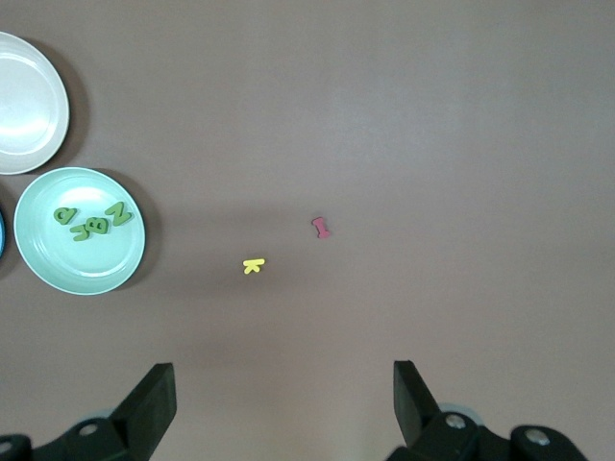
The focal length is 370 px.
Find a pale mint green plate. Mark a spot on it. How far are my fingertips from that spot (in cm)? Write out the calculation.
Where the fingertips would meet: pixel (285, 367), depth ~ 16.4 cm
Pale mint green plate: pixel (92, 266), depth ~ 59.7 cm
Forward = object depth - fingertip depth = 59.7 - 16.4 = 43.3 cm
Right of the fingertips ~ -33.9 cm
Down from the fingertips ~ -0.4 cm
Straight-line distance = sqrt(forward**2 + right**2 + down**2) = sqrt(43.3**2 + (-33.9)**2 + (-0.4)**2) = 55.0 cm
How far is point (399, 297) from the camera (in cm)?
61.4
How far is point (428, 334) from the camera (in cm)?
62.6
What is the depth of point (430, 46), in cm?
54.7
